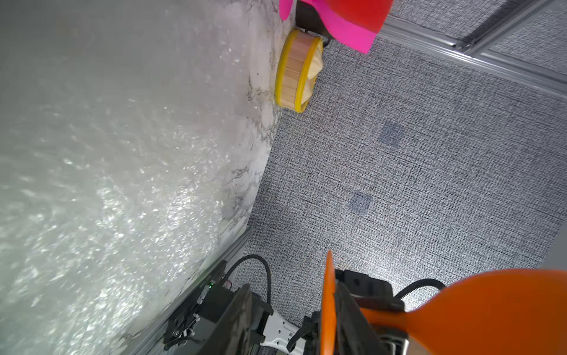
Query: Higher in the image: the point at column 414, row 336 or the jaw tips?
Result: The jaw tips
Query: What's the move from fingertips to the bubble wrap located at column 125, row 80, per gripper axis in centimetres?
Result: Left by 10.9 cm, up by 8.5 cm and forward by 8.3 cm
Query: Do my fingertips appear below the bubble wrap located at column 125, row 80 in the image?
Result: Yes
